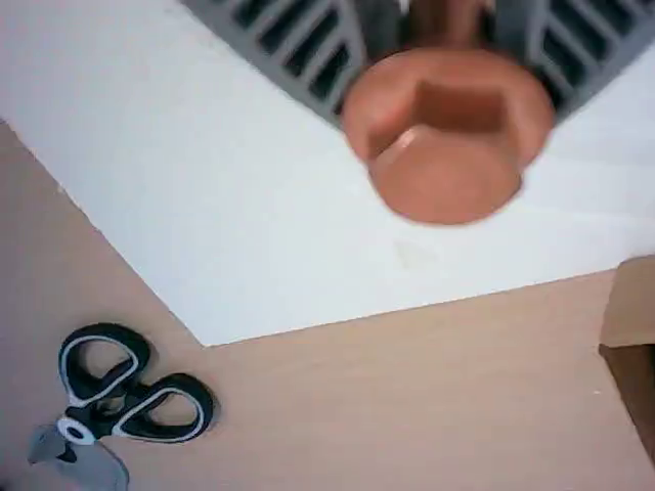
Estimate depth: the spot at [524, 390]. 195 mm
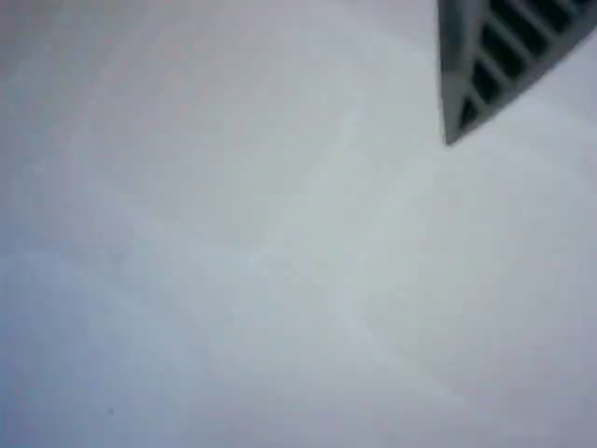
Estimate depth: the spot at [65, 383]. 216 mm
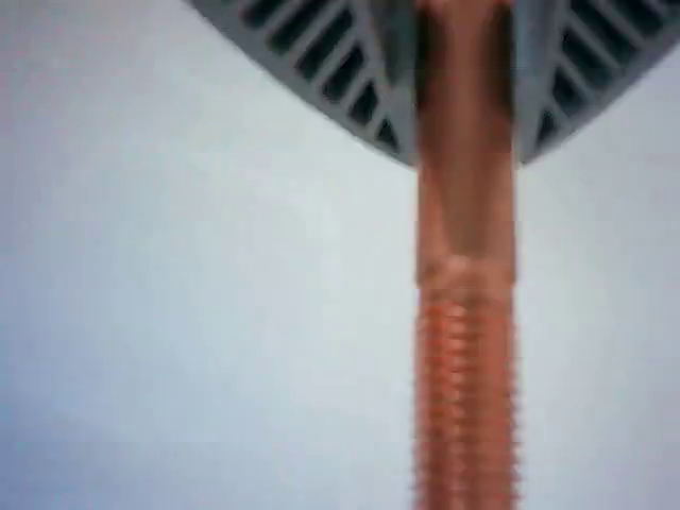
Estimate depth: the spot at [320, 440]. 254 mm
